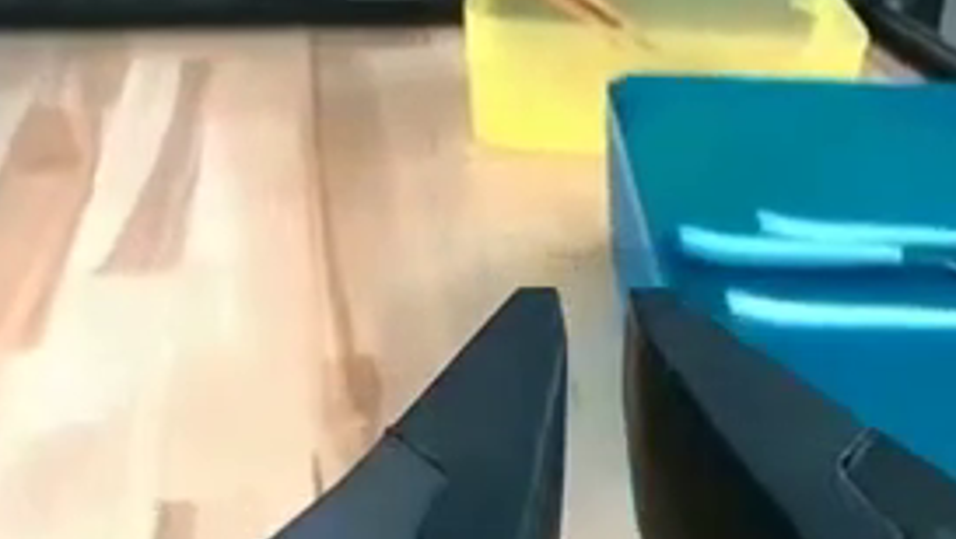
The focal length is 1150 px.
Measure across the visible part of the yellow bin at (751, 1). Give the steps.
True size: about 18.3 cm
Edge pixels: (467, 54), (866, 54)
Apparent size = 866 - 467 = 399 px
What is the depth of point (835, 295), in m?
0.434
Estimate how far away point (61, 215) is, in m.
0.463
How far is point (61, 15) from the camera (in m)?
0.665
